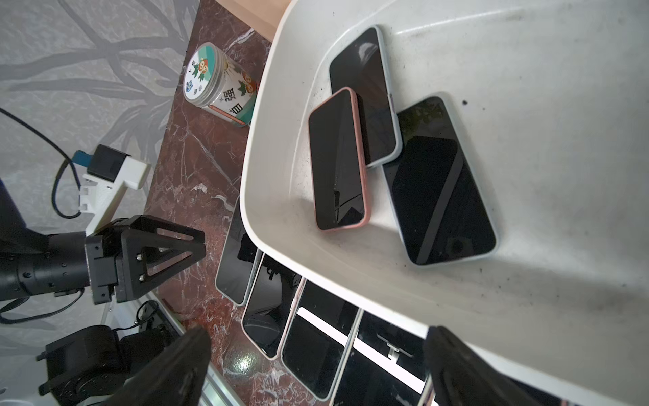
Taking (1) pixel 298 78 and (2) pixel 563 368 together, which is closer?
(2) pixel 563 368

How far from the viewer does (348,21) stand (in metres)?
0.27

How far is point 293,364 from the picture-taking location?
271 millimetres

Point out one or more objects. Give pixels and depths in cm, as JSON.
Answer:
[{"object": "pale-case phone", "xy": [364, 88], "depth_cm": 25.3}]

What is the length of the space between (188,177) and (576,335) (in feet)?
1.84

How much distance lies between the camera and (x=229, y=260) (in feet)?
1.20

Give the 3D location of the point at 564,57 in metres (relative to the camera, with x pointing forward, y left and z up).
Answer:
(0.182, -0.198, 0.110)

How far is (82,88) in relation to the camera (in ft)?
1.57

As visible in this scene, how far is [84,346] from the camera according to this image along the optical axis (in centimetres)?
32.9

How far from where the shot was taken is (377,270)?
0.757ft

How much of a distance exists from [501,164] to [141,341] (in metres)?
0.57

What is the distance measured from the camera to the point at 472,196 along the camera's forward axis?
0.639ft

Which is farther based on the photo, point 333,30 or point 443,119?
point 333,30

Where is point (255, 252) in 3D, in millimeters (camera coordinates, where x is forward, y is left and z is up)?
(333, 91, -66)

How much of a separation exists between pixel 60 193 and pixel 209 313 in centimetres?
44.1

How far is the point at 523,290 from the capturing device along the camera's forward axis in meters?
0.18

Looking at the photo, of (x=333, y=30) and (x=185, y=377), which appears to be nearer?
(x=185, y=377)

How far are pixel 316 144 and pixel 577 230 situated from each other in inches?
9.63
